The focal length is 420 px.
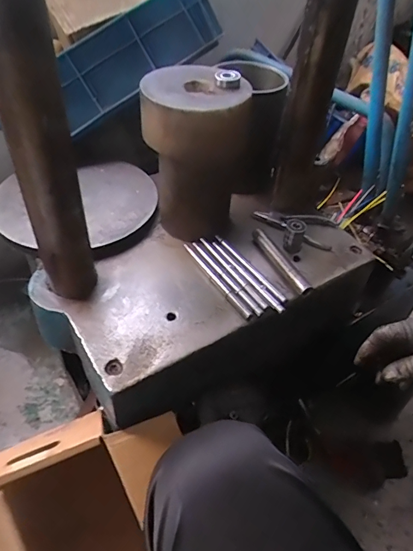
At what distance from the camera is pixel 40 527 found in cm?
68.1

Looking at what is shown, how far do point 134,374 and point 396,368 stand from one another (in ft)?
1.059

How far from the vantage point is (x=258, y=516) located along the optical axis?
0.349 metres

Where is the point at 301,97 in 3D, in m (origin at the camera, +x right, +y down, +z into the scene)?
(0.143, -0.267, 0.631)

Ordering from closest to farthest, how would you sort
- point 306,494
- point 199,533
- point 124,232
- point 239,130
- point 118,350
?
point 199,533 → point 306,494 → point 118,350 → point 239,130 → point 124,232

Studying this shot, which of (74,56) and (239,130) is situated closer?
(239,130)

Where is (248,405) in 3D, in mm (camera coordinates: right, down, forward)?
(87, 269, 873)

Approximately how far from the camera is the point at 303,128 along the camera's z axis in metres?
0.669

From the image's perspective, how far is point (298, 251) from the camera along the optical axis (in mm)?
658

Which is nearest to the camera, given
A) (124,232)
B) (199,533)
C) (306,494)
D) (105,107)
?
(199,533)

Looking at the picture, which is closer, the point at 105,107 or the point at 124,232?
the point at 124,232

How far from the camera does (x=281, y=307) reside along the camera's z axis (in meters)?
0.571

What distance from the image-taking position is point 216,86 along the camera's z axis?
564 millimetres

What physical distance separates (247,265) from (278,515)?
1.132 ft

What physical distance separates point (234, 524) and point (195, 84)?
0.516 metres

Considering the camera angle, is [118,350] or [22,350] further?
[22,350]

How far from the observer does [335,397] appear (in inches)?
36.59

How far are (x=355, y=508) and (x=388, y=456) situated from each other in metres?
0.145

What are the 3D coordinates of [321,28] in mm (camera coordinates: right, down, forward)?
(149, -321, 547)

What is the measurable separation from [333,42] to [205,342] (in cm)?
42.9

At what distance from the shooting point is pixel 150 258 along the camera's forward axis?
64.2 centimetres

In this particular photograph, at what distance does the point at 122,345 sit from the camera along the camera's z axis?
1.718 feet

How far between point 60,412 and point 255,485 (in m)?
0.673
